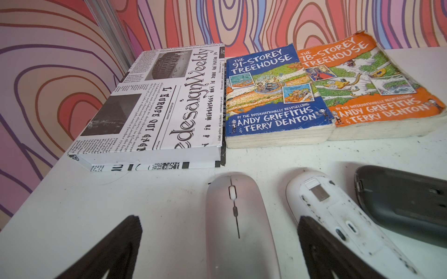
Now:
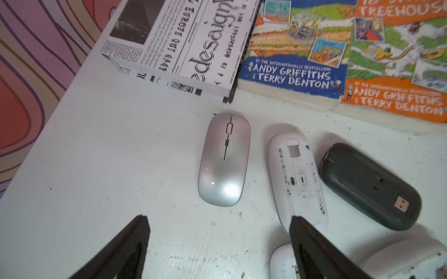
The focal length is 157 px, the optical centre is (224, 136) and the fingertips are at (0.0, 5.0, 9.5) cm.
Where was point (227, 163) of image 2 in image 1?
[244, 242]
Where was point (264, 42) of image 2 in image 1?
[239, 102]
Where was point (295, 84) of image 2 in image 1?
[283, 124]
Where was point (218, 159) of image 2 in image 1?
[231, 241]
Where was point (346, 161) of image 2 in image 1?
[385, 184]
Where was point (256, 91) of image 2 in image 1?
[247, 145]
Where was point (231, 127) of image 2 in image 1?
[235, 190]
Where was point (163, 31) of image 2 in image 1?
[140, 117]
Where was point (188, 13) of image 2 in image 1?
[163, 98]
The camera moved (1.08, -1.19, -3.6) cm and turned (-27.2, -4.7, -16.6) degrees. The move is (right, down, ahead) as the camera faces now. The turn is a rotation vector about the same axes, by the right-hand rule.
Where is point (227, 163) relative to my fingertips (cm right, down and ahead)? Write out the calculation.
Match in image 1: (244, 242)
Lens distortion: small, but non-square pixels can throw off triangulation
Estimated depth: about 19.0 cm
Right of the camera: about 0.4 cm
Down from the camera: about 3.0 cm
From the fingertips = (right, down, depth) - fingertips = (0.4, 3.0, 19.0) - (0.0, 5.0, 9.5) = (0.4, -2.0, 9.5) cm
Is that point where the fingertips would close? no
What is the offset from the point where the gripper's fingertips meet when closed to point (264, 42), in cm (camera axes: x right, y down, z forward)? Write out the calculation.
Match in image 1: (239, 102)
Lens distortion: small, but non-square pixels can throw off triangulation
Estimated depth: about 22.2 cm
Right of the camera: about 5.8 cm
Down from the camera: about -12.6 cm
From the fingertips = (right, down, depth) - fingertips = (5.8, -12.6, 22.2) - (0.0, 5.0, 9.5) = (5.8, -17.6, 12.7) cm
Is that point where the fingertips would close? no
